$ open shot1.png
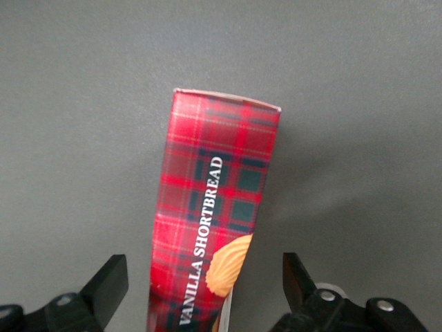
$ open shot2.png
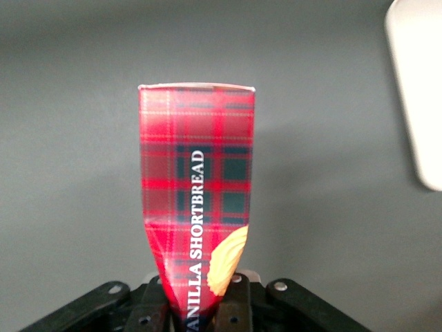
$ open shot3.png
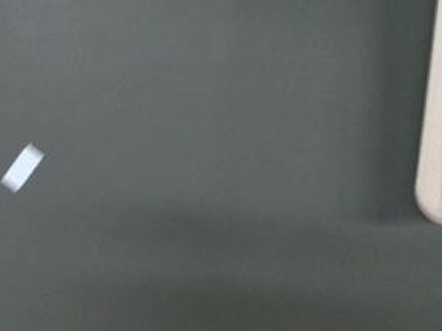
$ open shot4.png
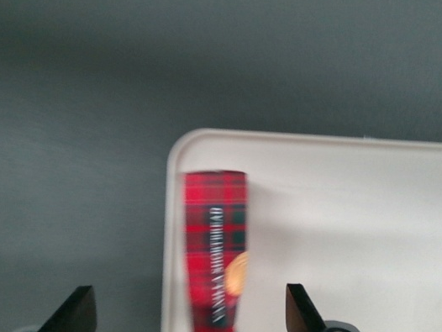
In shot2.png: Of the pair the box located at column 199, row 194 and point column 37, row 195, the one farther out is point column 37, row 195.
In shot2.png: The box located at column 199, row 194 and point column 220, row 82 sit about 29cm from each other.
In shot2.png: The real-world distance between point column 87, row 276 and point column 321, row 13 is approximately 49cm.
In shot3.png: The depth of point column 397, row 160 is 57cm.
